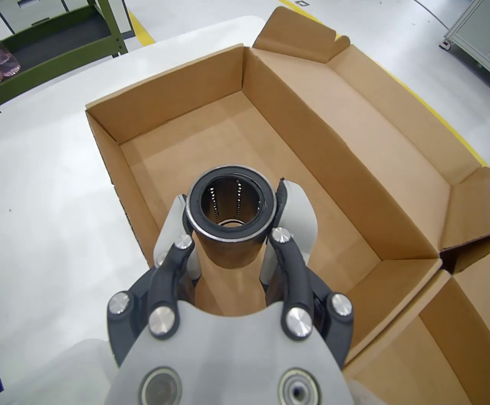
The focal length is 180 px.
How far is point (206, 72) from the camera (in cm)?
23.5
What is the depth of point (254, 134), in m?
0.260
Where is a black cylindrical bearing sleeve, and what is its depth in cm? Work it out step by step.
Location: (229, 234)
Edges: (197, 234), (275, 193)
Span in the image = √((275 − 197)² + (234 − 193)²) = 88 px
Physical span ≈ 5.1 cm
Distance = focal length × physical span / span in the image = 180 × 5.1 / 88 = 10.4 cm
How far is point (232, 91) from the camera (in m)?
0.281
